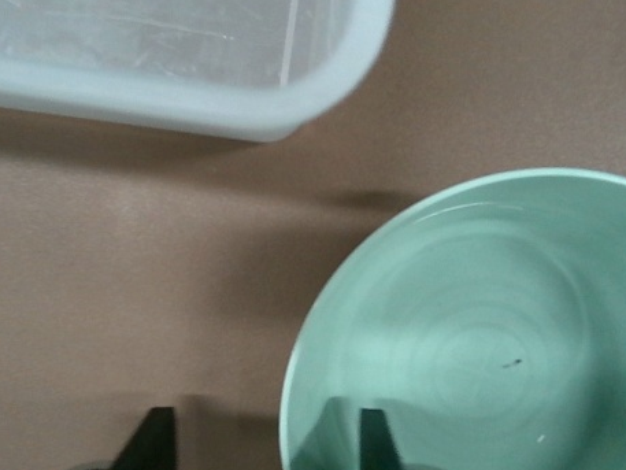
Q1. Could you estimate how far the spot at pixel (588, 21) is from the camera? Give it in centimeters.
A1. 16.1 centimeters

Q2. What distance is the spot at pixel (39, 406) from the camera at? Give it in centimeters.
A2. 16.2 centimeters

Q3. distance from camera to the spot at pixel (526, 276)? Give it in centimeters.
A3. 16.4 centimeters

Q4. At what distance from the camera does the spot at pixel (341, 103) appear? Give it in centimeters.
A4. 16.0 centimeters

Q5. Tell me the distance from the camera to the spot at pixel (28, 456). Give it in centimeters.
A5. 16.3 centimeters

